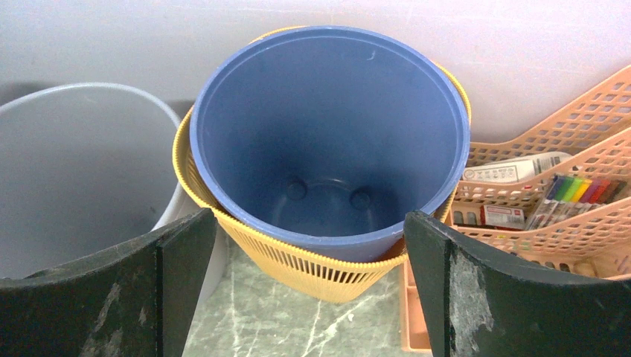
How much farther forward along the tool axis is the grey round plastic bin at (93, 191) than the fingertips?
19.5 centimetres

Do we move right or left to line up with the grey round plastic bin at (93, 191)?
left

